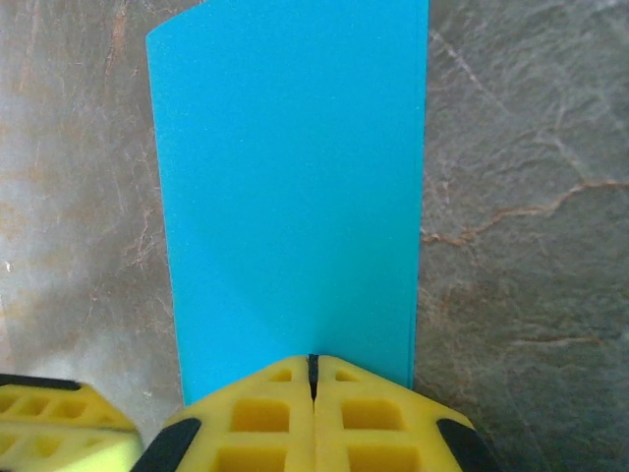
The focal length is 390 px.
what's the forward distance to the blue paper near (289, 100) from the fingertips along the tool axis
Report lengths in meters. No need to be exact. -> 0.02 meters along the approach axis.
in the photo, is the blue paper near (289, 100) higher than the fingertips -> Yes.
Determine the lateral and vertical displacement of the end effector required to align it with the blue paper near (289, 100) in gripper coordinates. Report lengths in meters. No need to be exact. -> Move 0.01 meters left and 0.06 meters up.
